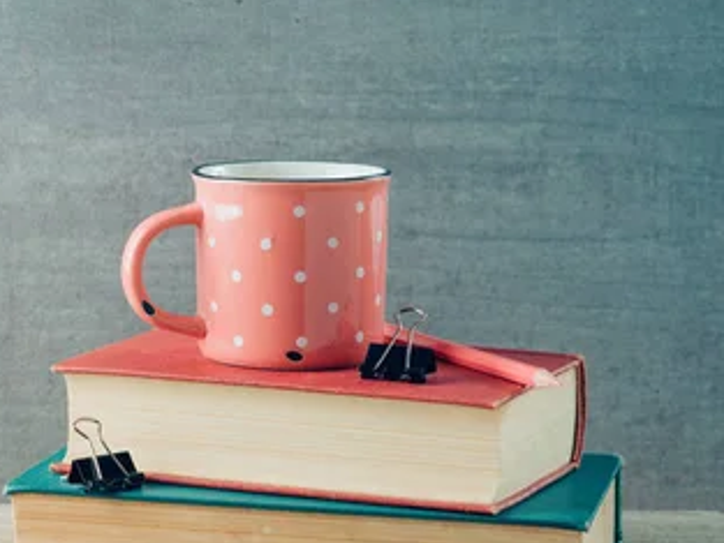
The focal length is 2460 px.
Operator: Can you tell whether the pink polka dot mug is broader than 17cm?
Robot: No.
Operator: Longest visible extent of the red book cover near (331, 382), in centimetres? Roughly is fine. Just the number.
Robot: 23
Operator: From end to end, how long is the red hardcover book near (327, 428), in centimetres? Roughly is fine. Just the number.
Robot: 22
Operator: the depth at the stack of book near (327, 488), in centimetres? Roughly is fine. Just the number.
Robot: 104
